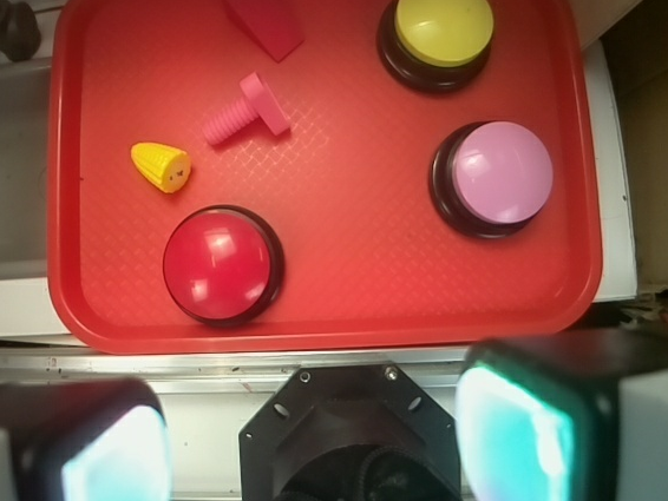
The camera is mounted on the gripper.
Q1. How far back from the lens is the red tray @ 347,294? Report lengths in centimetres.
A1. 29.0

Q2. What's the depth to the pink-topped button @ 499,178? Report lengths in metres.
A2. 0.271

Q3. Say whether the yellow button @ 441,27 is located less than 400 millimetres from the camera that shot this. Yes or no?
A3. yes

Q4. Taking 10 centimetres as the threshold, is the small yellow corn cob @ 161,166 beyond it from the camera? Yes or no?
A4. yes

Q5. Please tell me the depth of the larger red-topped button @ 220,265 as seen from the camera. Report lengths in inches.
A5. 9.9

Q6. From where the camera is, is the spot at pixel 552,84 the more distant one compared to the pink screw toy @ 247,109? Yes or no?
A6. yes

